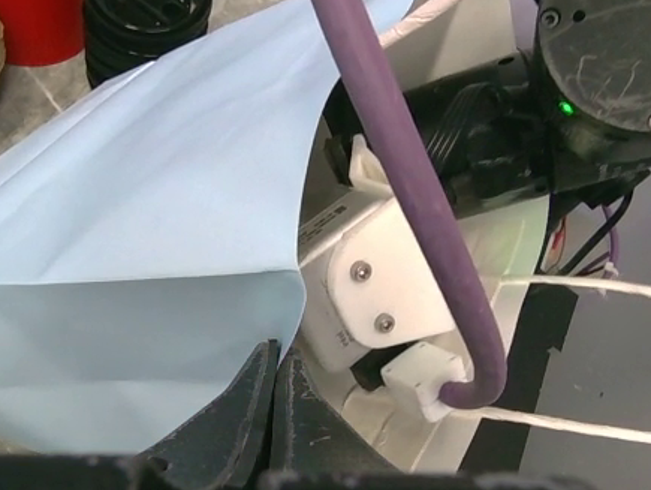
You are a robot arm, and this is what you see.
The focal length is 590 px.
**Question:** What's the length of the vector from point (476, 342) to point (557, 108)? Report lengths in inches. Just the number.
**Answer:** 3.0

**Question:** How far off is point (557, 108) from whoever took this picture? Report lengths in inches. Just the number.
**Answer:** 6.2

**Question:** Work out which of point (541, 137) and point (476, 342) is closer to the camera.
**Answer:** point (476, 342)

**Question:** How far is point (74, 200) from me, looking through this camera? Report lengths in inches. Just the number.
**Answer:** 7.0

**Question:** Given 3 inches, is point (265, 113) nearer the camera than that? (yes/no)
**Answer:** No.

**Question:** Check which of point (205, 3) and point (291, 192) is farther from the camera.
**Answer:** point (205, 3)

